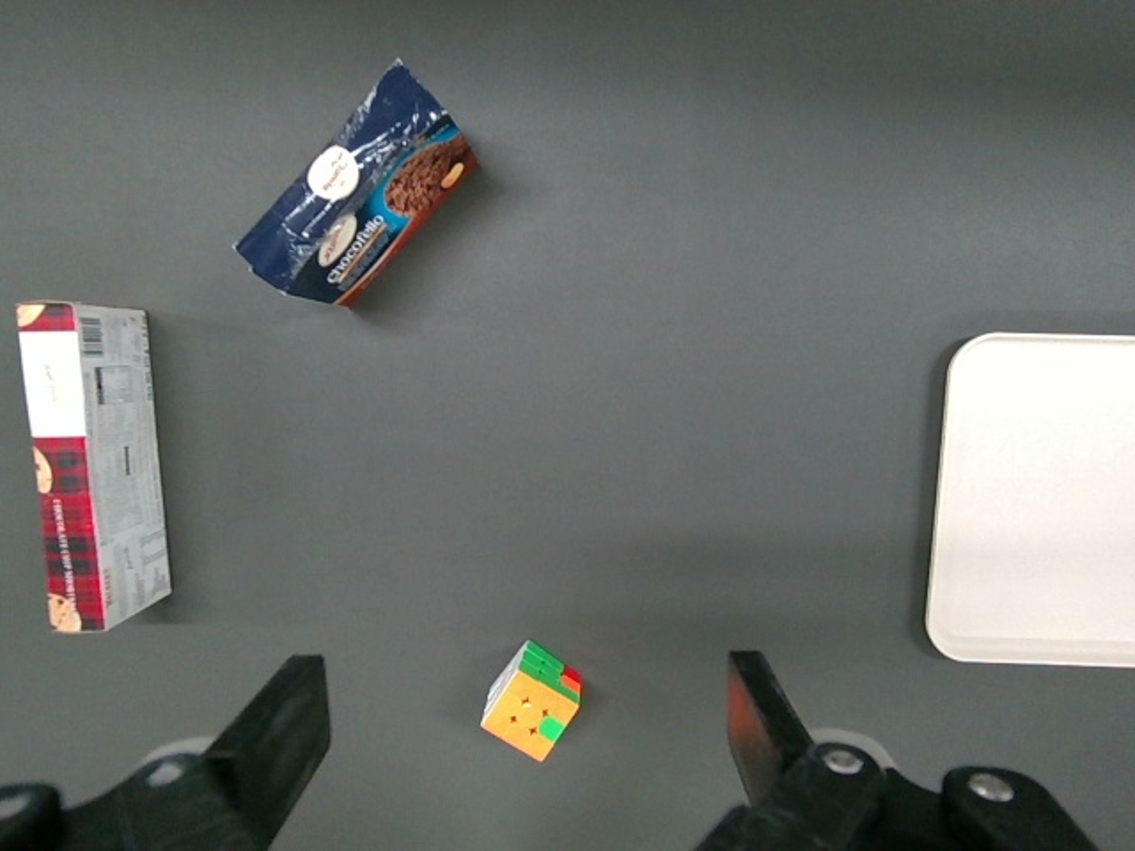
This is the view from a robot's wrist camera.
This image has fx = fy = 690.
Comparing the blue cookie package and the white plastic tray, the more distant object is the white plastic tray.
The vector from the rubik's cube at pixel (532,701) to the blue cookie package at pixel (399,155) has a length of 0.394 meters.
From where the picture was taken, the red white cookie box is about 0.469 meters away.
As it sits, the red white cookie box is 0.090 meters tall.
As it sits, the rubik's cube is 0.063 meters tall.
